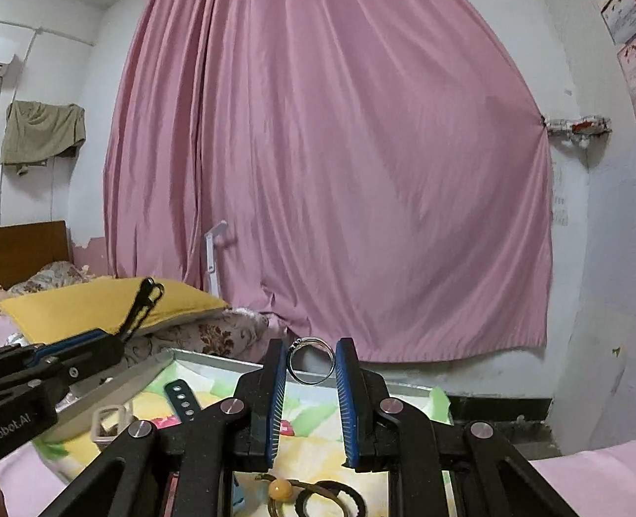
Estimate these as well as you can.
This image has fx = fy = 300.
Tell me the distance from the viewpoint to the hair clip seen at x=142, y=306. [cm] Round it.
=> About 16 centimeters
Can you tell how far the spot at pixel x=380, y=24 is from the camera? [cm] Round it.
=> About 104 centimeters
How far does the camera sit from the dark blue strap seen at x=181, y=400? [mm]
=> About 160 millimeters
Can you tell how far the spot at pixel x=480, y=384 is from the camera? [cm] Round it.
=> About 117 centimeters
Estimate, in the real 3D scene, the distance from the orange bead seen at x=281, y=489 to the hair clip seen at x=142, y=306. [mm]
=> About 158 millimeters
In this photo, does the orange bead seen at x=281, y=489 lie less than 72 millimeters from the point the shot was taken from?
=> No
